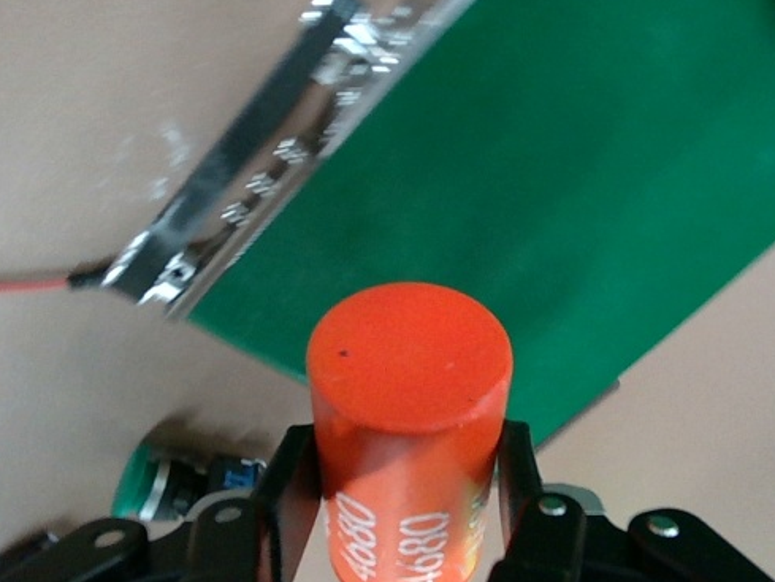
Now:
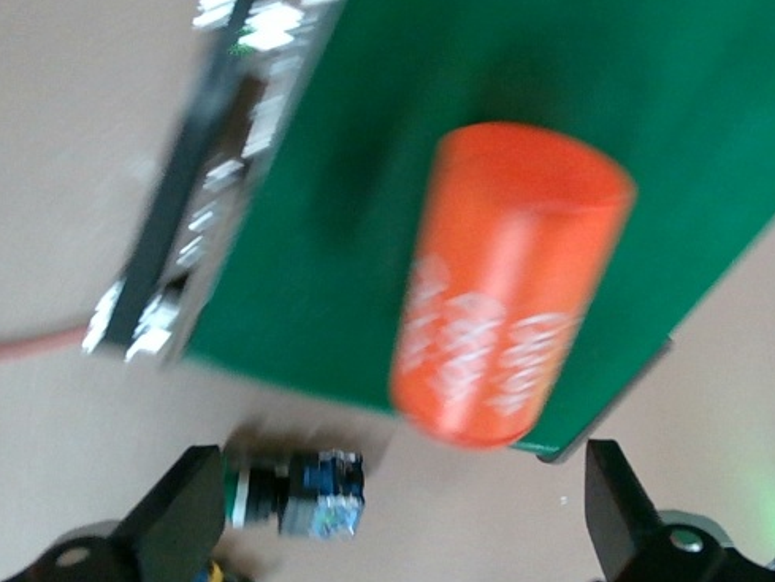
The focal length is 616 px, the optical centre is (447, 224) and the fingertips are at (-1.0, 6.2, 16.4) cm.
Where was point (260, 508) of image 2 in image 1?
[175, 505]
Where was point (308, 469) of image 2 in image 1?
[230, 471]
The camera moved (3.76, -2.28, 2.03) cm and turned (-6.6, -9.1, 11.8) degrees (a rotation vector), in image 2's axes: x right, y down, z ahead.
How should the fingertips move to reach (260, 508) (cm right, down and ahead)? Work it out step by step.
In image 1: (175, 505)
Lens distortion: small
With the camera's turn undone = (175, 505) rotated by (6.6, 9.1, -11.8) degrees = (343, 448)
Disparity in x = 343 - 260 = 83 px
Pixels from centre = 343 - 447 = -104 px
Depth = (focal length * move right - pixels from centre * move ahead) / disparity = (616 * 3.76 - (-104) * 2.03) / 83 = (2316.16 - (-211.12)) / 83 = 2527.28 / 83 = 30.4 cm
Right of the camera = (x - centre x) * depth / focal length = (260 - 447) * 30.4 / 616 = -9.2 cm
Down from the camera = (y - centre y) * depth / focal length = (508 - 224) * 30.4 / 616 = 14.0 cm
Offset = (right, down, depth) - fingertips = (-9.2, 14.0, 30.4) - (-1.0, 6.2, 16.4) = (-8.2, 7.8, 14.0) cm
Is that point where the fingertips would close? no
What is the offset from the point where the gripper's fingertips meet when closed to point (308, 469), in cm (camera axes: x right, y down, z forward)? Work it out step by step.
In image 1: (230, 471)
Lens distortion: small
With the camera's turn undone = (230, 471) rotated by (6.6, 9.1, -11.8) degrees = (384, 411)
Disparity in x = 384 - 308 = 76 px
Pixels from centre = 384 - 447 = -63 px
Depth = (focal length * move right - pixels from centre * move ahead) / disparity = (616 * 3.76 - (-63) * 2.03) / 76 = (2316.16 - (-127.89)) / 76 = 2444.05 / 76 = 32.2 cm
Right of the camera = (x - centre x) * depth / focal length = (308 - 447) * 32.2 / 616 = -7.3 cm
Down from the camera = (y - centre y) * depth / focal length = (469 - 224) * 32.2 / 616 = 12.8 cm
Offset = (right, down, depth) - fingertips = (-7.3, 12.8, 32.2) - (-1.0, 6.2, 16.4) = (-6.3, 6.6, 15.8) cm
Is that point where the fingertips would close? no
